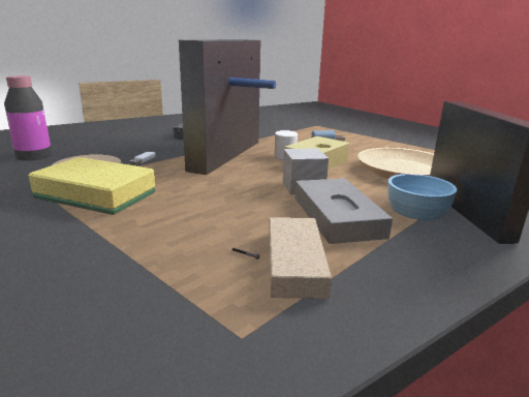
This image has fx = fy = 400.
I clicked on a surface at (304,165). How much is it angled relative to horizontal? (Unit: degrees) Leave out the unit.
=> 90
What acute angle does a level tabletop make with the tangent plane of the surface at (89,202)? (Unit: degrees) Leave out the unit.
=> 89
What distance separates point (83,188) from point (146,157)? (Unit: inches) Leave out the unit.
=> 6.9
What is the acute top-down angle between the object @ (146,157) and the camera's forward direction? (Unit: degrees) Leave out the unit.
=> 18
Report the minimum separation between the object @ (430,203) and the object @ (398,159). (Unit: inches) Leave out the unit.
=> 1.6
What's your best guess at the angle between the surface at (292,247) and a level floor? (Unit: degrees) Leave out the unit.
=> 0
